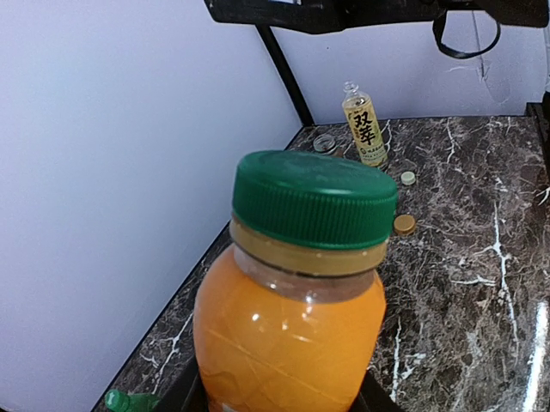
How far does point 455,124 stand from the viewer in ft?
2.035

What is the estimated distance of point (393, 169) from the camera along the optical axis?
0.609 metres

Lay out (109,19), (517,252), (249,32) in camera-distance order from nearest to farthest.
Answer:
(517,252), (109,19), (249,32)

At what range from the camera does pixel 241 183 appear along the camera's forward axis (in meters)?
0.064

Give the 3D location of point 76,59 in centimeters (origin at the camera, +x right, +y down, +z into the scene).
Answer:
(-38.2, -29.4, 45.0)

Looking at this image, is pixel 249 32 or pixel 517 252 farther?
pixel 249 32

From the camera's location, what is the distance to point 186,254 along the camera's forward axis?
0.684 metres

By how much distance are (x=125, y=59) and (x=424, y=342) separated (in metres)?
0.750

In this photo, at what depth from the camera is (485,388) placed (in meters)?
0.241

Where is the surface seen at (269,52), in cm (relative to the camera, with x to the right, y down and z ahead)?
(0.5, -50.2, 87.1)

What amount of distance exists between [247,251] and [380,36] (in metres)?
0.839

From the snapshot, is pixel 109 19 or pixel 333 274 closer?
pixel 333 274

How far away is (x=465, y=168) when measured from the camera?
20.05 inches

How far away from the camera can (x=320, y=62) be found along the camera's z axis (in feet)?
2.763

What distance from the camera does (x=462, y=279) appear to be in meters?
0.363

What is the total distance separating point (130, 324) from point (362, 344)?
2.126 ft

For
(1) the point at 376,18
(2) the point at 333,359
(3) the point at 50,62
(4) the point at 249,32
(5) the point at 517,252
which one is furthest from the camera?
(4) the point at 249,32

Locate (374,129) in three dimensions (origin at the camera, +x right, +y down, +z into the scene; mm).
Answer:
(223, -163, 576)

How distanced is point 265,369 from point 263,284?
0.020m

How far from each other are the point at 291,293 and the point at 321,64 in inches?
36.60

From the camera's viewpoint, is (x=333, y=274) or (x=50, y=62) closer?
(x=333, y=274)

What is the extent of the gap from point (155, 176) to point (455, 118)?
2.481ft

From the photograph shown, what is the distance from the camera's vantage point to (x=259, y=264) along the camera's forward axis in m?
0.065
